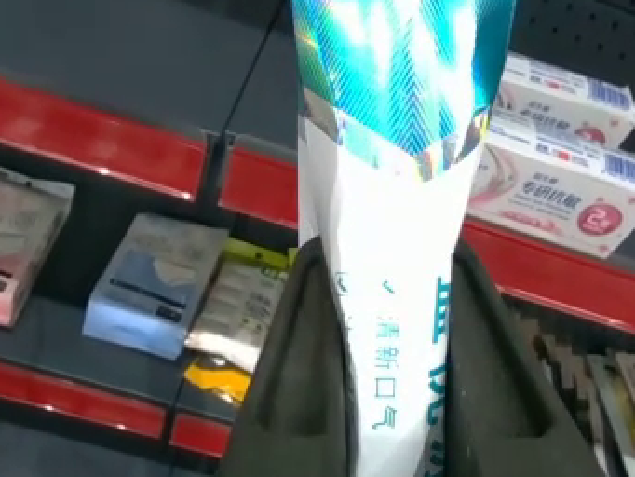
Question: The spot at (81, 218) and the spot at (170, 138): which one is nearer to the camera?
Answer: The spot at (170, 138).

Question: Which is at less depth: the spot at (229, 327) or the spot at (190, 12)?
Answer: The spot at (190, 12).

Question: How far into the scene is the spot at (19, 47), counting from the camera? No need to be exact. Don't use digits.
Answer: Forty-one centimetres.

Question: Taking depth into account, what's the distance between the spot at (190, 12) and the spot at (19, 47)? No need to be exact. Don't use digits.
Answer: Fourteen centimetres.

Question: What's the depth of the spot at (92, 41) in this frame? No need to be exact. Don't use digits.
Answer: Forty-four centimetres.

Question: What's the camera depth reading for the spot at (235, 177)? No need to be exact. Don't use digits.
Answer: Forty-one centimetres.

